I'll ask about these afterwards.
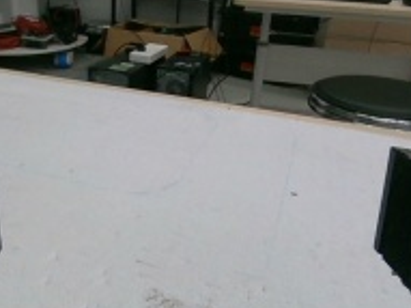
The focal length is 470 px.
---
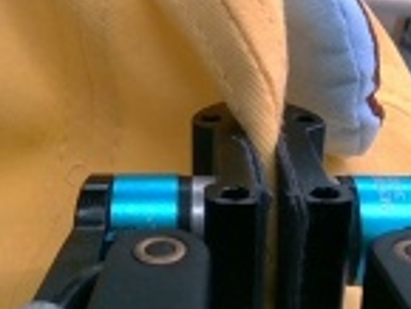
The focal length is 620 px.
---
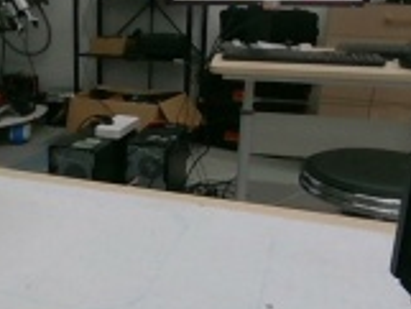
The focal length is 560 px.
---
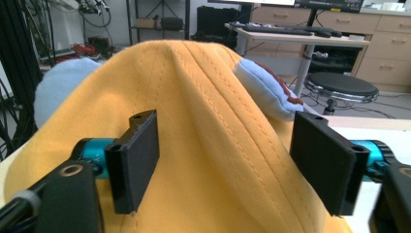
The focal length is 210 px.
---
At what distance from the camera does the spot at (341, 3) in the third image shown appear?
1773 mm.

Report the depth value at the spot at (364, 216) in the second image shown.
84 mm.

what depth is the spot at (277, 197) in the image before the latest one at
2221 mm.

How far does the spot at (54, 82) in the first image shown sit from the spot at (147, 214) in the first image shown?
293 mm.

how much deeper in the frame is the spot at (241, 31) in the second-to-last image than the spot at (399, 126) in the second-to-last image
1230 mm.

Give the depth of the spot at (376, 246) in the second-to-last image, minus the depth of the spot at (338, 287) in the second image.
379 mm.

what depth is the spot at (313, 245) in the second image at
83 mm.

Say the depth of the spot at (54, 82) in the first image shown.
520 mm.

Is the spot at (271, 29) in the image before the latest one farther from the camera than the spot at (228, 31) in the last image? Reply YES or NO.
YES.

